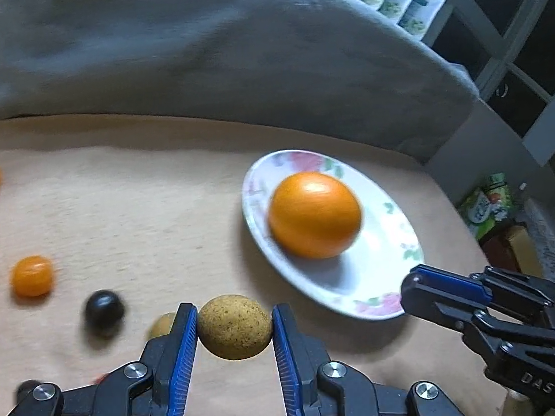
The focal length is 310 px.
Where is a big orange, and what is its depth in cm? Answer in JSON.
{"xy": [315, 215], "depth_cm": 20.0}
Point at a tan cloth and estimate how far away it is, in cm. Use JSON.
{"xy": [133, 208], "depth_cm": 22.1}
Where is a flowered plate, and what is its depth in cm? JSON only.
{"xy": [359, 283], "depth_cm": 24.2}
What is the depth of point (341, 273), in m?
0.246
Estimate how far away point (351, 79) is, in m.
0.301
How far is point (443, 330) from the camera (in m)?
0.246
